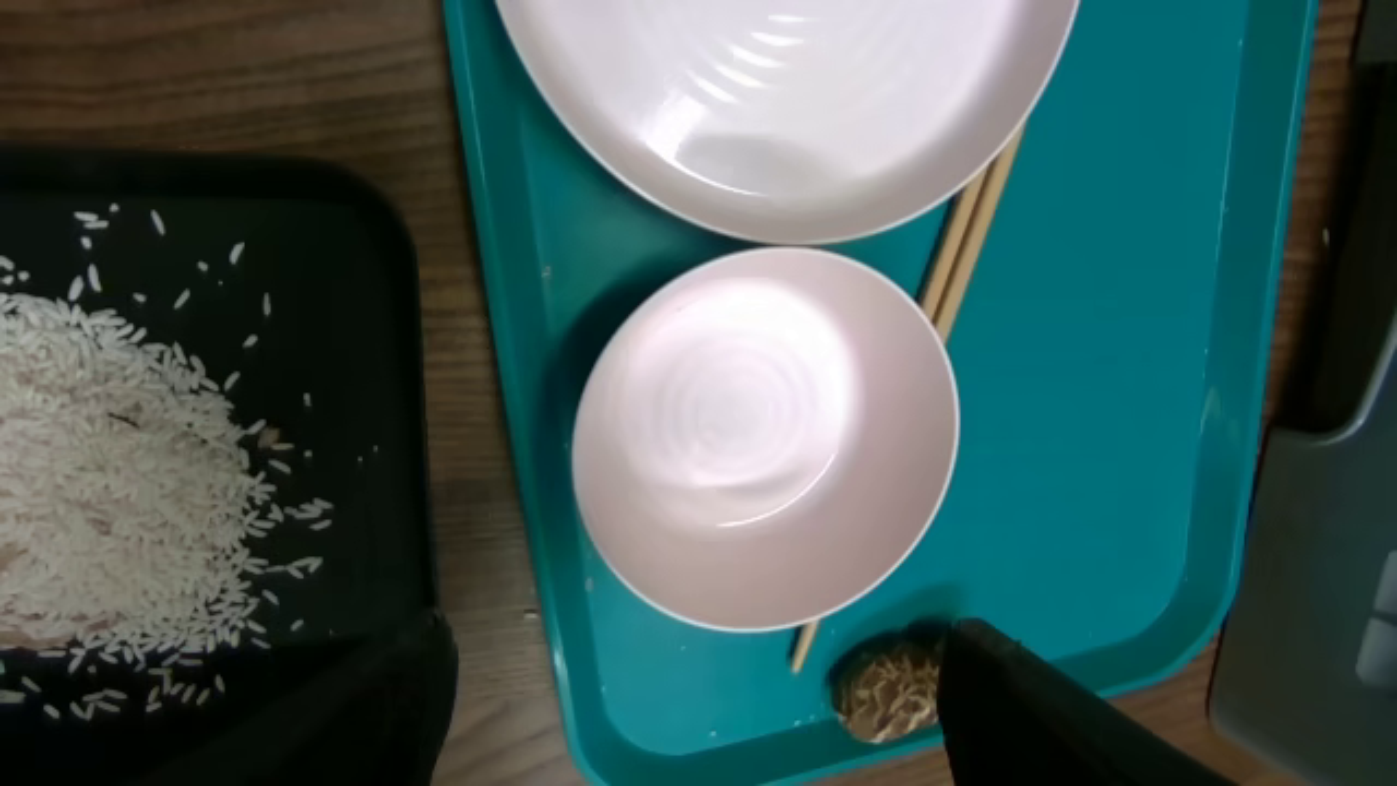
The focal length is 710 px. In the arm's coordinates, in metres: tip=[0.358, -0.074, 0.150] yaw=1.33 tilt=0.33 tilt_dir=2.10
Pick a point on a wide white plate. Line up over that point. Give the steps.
Wide white plate: pixel (793, 118)
Spot straight below the gripper: (598, 412)
Offset right in the picture ≈ 0.067 m
Offset up in the picture ≈ 0.089 m
Picture right, in the arm's axes = (cos(yaw), sin(yaw)) = (cos(1.33), sin(1.33)) = (0.238, 0.971)
Picture up, in the arm's axes = (-sin(yaw), cos(yaw)) = (-0.971, 0.238)
Move = offset right * picture right + offset up * picture up = 0.067 * (0.238, 0.971) + 0.089 * (-0.971, 0.238) = (-0.070, 0.086) m
New position = tip + move = (0.358, -0.074) + (-0.070, 0.086) = (0.288, 0.012) m
Distance to move = sqrt((-0.070)^2 + 0.086^2) = 0.111 m
Lined up before the move (within 0.02 m)? 0.111 >= 0.02, so no
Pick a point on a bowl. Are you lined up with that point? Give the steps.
Bowl: pixel (769, 426)
Spot straight below the gripper: (598, 412)
Offset right in the picture ≈ 0.062 m
Offset up in the picture ≈ -0.013 m
Picture right, in the arm's axes = (cos(yaw), sin(yaw)) = (cos(1.33), sin(1.33)) = (0.238, 0.971)
Picture up, in the arm's axes = (-sin(yaw), cos(yaw)) = (-0.971, 0.238)
Move = offset right * picture right + offset up * picture up = 0.062 * (0.238, 0.971) + (-0.013) * (-0.971, 0.238) = (0.027, 0.057) m
New position = tip + move = (0.358, -0.074) + (0.027, 0.057) = (0.385, -0.017) m
Distance to move = sqrt(0.027^2 + 0.057^2) = 0.063 m
Lined up (within 0.02 m)? 0.063 >= 0.02, so no
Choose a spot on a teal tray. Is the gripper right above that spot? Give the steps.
Teal tray: pixel (1079, 549)
Spot straight below the gripper: (598, 412)
Offset right in the picture ≈ 0.211 m
Offset up in the picture ≈ -0.080 m
Picture right, in the arm's axes = (cos(yaw), sin(yaw)) = (cos(1.33), sin(1.33)) = (0.238, 0.971)
Picture up, in the arm's axes = (-sin(yaw), cos(yaw)) = (-0.971, 0.238)
Move = offset right * picture right + offset up * picture up = 0.211 * (0.238, 0.971) + (-0.080) * (-0.971, 0.238) = (0.128, 0.186) m
New position = tip + move = (0.358, -0.074) + (0.128, 0.186) = (0.486, 0.112) m
Distance to move = sqrt(0.128^2 + 0.186^2) = 0.226 m
Lined up (within 0.02 m)? 0.226 >= 0.02, so no
